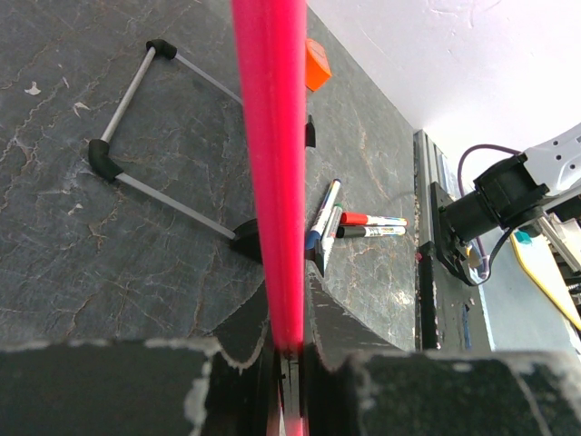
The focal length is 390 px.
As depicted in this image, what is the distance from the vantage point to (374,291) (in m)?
0.37

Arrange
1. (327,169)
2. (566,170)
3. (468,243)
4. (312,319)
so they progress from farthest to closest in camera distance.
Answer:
(468,243)
(566,170)
(327,169)
(312,319)

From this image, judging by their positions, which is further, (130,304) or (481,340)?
(481,340)

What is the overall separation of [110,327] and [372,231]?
28.2cm

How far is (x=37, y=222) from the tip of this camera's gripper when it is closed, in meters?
0.13

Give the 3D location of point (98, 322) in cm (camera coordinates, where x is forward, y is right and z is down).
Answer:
(18.4, -9.0, 4.9)

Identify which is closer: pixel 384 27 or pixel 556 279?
pixel 384 27

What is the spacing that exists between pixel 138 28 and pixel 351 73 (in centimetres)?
44.0

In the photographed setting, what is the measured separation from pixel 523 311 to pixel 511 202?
0.893 ft

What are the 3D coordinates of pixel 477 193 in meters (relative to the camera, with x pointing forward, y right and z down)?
(0.551, 0.266, -0.035)

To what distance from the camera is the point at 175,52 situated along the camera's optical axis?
32.8cm

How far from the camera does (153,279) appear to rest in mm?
215

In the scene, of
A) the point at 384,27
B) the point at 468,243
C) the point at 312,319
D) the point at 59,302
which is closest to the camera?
the point at 312,319

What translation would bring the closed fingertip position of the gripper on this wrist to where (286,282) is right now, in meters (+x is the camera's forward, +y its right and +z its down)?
(-0.080, -0.001, -0.008)

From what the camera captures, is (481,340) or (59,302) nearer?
(59,302)

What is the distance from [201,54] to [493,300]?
52.8 centimetres

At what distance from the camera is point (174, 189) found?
0.26 metres

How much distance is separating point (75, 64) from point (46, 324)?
0.559 feet

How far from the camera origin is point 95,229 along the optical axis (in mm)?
206

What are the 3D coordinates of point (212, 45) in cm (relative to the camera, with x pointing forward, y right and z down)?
(38.8, -7.6, -16.9)

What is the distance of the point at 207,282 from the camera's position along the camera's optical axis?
0.783ft

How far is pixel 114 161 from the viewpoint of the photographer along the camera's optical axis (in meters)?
0.24

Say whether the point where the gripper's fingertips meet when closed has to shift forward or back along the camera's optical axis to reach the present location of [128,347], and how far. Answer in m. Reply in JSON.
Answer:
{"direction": "back", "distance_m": 0.114}

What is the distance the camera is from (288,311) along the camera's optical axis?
0.07 meters

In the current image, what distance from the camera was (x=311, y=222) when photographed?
13.82 inches

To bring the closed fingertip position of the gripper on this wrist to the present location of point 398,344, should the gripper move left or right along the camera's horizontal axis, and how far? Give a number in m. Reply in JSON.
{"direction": "right", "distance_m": 0.096}

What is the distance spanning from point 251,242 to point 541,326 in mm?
679
